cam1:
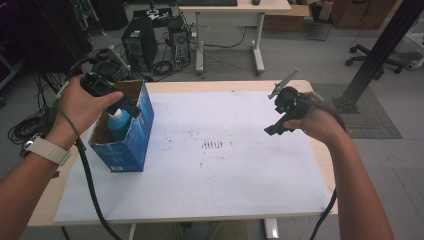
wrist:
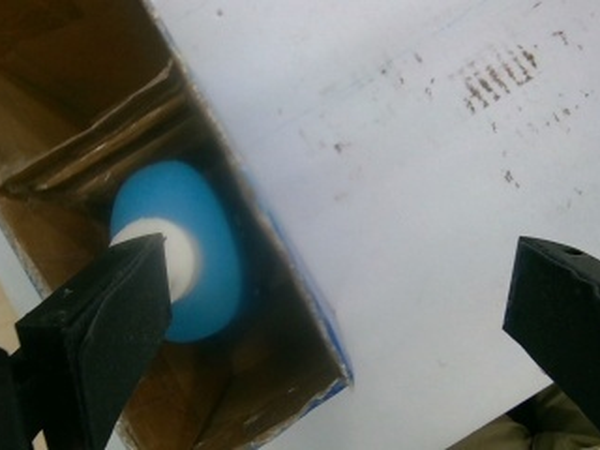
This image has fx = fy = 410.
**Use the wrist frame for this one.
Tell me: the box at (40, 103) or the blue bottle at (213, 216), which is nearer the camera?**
the blue bottle

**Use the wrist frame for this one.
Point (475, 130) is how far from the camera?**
around 34.3cm

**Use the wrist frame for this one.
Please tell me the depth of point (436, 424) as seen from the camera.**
around 33.2cm

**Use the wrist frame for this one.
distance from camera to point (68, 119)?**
around 29.9cm

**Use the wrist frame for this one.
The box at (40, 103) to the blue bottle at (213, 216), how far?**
around 18.1cm

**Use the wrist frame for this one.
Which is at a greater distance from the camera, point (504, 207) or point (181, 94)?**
point (504, 207)

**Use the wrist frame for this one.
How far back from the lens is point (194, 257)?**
around 15.3cm

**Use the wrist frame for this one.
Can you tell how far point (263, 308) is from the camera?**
around 33.2cm

